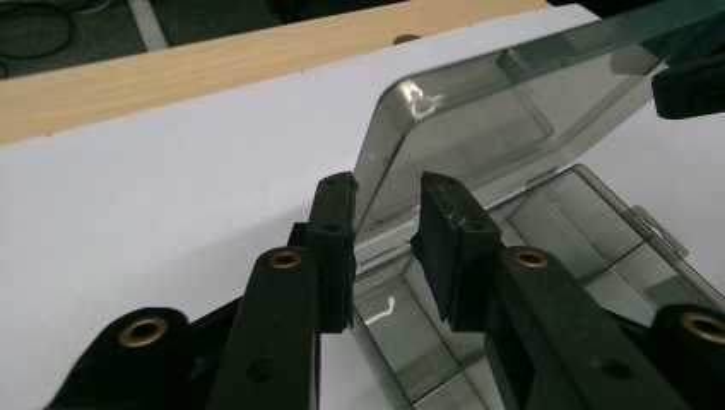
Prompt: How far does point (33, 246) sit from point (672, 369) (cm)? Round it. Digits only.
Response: 30

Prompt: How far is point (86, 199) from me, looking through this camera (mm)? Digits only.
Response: 243

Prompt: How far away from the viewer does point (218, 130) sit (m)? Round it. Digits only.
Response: 0.29

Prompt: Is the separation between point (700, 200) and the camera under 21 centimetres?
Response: no

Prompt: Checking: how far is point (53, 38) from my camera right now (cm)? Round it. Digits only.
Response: 121

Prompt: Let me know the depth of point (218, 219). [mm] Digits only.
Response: 248

